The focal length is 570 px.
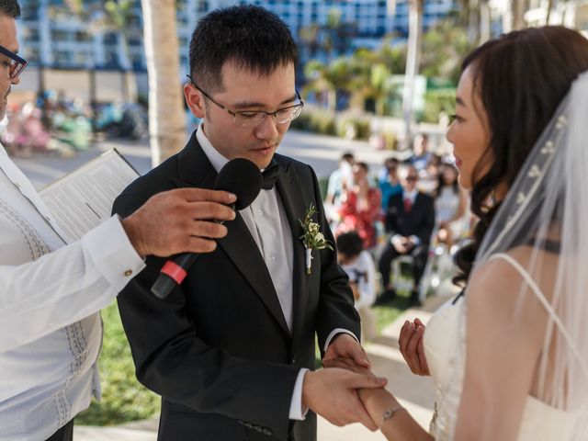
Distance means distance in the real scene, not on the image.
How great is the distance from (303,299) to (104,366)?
12.3 ft

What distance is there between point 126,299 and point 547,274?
3.96 feet

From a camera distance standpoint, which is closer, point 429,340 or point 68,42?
point 429,340

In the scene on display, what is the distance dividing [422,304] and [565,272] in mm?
6095

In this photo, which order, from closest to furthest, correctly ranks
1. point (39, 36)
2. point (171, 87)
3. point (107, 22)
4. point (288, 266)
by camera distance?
point (288, 266), point (171, 87), point (107, 22), point (39, 36)

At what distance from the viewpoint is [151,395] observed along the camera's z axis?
470cm

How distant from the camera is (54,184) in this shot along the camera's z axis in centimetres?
215

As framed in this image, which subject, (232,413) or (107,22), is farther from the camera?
(107,22)

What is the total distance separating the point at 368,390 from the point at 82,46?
8258 cm

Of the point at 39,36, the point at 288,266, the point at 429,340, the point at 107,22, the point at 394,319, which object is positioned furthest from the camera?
the point at 39,36

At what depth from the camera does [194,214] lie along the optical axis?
54.9 inches

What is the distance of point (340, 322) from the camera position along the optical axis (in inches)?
85.4

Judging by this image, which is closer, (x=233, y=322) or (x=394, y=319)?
(x=233, y=322)

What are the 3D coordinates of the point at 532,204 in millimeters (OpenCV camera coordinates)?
(611, -41, 1473)

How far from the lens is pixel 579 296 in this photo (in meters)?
1.39

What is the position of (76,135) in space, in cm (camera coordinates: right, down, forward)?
(-855, -334, 2262)

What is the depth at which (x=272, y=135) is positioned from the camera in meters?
2.01

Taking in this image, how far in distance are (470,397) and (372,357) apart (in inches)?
169

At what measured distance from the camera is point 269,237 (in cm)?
211

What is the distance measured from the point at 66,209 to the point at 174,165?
0.47m

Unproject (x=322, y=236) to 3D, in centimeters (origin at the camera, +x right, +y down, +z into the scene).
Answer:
(10, 6, 212)

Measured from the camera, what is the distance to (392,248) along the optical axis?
784 centimetres

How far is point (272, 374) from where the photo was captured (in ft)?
5.88
